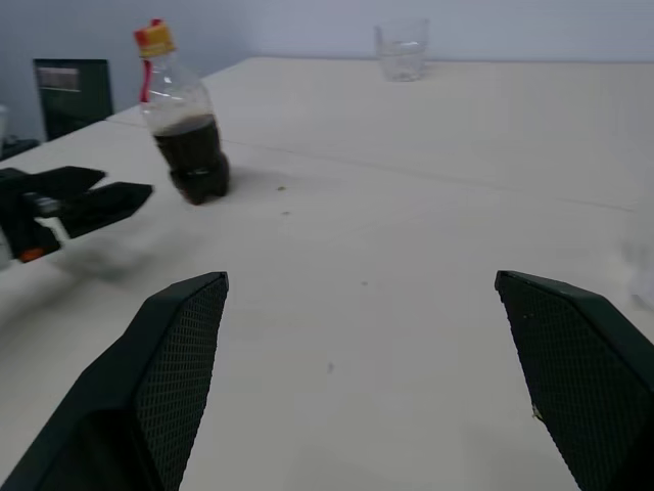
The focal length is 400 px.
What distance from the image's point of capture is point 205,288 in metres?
0.09

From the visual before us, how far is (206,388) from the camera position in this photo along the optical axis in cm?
8.7

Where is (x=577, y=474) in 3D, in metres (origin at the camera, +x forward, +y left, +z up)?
(0.072, -0.046, -0.041)

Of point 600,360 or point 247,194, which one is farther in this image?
point 247,194

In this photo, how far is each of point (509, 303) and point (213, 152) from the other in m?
0.34

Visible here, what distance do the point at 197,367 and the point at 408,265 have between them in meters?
0.25

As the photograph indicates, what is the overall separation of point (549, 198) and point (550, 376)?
32.2 centimetres

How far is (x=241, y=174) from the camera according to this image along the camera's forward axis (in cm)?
46.9

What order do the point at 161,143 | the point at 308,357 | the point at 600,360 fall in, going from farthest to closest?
the point at 161,143 → the point at 308,357 → the point at 600,360

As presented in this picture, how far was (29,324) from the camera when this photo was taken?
0.32 meters

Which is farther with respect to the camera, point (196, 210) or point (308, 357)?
point (196, 210)

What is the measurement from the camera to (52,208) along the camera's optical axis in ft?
0.96

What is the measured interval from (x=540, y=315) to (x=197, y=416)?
73 mm

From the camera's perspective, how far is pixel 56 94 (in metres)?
0.98

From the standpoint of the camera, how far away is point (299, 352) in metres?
0.26

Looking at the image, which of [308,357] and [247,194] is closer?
[308,357]

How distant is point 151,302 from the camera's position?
0.08 metres

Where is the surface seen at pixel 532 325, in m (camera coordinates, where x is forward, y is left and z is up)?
(0.087, -0.045, -0.018)

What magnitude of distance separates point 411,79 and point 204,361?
0.64m

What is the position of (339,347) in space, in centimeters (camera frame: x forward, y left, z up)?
(25.9, -1.2, -6.6)

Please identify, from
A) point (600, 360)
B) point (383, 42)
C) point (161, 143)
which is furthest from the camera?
point (383, 42)

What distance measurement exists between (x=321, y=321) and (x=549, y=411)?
0.20m

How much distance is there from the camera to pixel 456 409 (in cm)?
21.2
